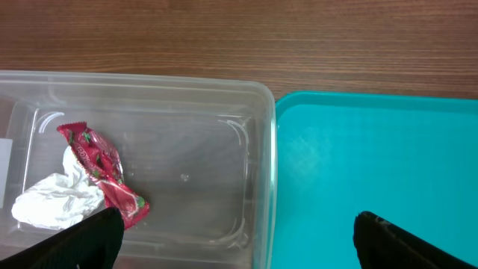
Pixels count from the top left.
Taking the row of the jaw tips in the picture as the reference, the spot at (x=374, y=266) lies below it.
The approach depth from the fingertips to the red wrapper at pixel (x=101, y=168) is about 15.4cm.
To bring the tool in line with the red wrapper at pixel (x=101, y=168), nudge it left.
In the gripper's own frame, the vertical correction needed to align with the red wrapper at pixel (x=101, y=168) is 7.9cm down.
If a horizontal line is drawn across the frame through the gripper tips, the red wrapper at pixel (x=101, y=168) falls above it.
